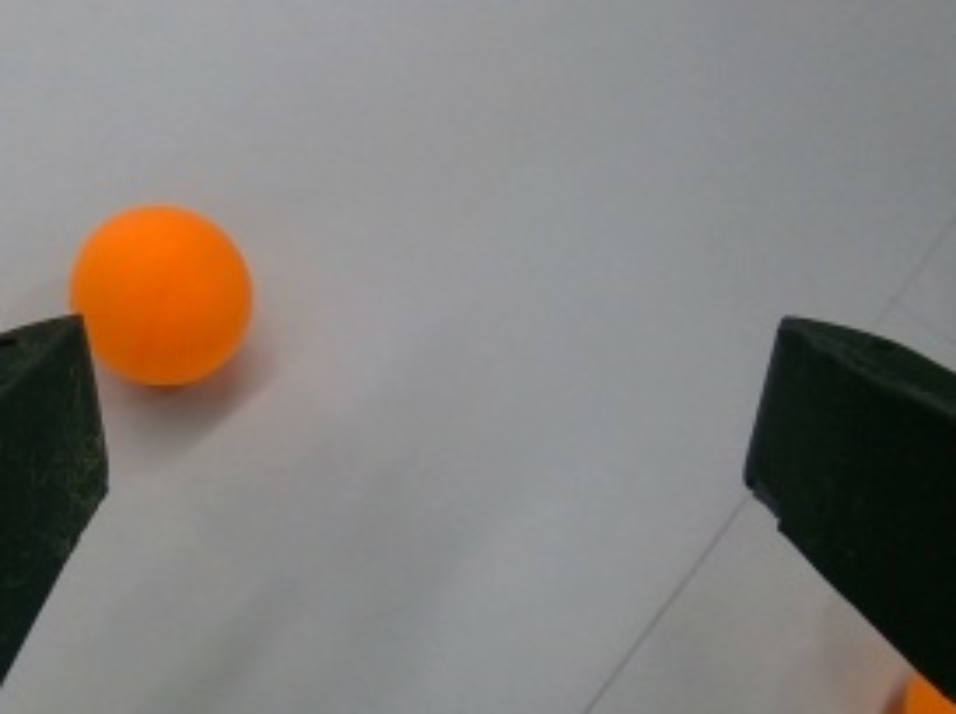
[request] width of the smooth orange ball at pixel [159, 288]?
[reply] 3.8 centimeters
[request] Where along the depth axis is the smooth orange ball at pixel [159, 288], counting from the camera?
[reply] 15.6 centimeters
